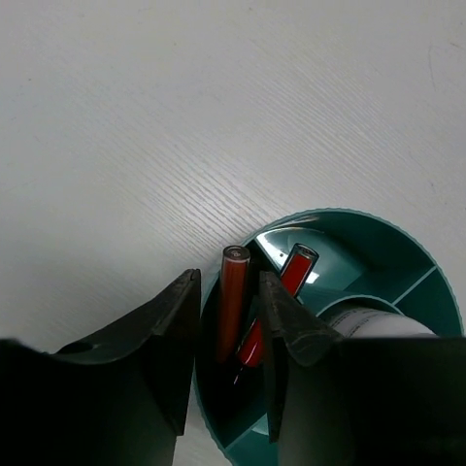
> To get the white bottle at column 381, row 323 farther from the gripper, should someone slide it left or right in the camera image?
right
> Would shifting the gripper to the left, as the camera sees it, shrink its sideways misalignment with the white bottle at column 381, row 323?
no
